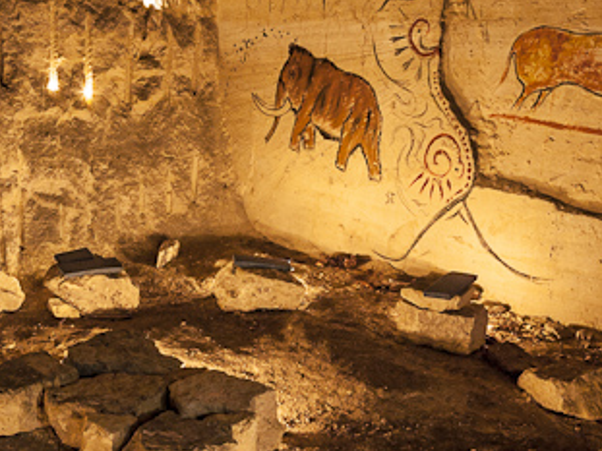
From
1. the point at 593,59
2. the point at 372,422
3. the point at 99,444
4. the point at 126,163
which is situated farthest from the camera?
the point at 126,163

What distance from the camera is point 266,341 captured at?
5.58m

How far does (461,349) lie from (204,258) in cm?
237

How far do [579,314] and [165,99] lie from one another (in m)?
3.62

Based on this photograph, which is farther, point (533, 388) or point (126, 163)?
point (126, 163)

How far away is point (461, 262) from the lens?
21.1ft

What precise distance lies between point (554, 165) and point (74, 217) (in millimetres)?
3509

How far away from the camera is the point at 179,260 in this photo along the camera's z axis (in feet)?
22.9

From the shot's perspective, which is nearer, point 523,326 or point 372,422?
point 372,422

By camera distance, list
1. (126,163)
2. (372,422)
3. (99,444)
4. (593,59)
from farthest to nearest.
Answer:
(126,163)
(593,59)
(372,422)
(99,444)

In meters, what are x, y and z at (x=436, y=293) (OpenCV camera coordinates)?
(0.87, 0.45, 5.72)

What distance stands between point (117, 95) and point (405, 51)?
2.24 meters

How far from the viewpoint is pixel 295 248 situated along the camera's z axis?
7515mm

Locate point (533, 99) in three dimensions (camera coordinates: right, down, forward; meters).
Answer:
(1.48, -0.80, 5.94)

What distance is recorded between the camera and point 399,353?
5616mm

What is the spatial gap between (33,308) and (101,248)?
3.47 ft

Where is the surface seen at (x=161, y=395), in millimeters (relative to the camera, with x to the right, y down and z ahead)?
(-704, 861, 4208)

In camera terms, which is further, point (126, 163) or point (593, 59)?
point (126, 163)

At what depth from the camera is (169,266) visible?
22.5ft

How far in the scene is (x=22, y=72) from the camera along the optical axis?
20.2 ft

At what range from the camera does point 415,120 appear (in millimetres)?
6504

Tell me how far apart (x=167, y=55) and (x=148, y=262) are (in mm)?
1730

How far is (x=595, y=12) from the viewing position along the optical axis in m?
5.62
